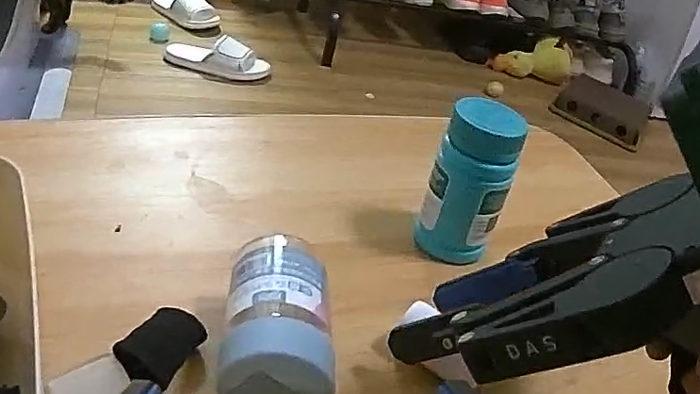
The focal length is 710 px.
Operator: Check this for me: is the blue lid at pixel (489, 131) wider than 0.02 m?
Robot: Yes.
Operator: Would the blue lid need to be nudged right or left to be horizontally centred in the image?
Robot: Left.
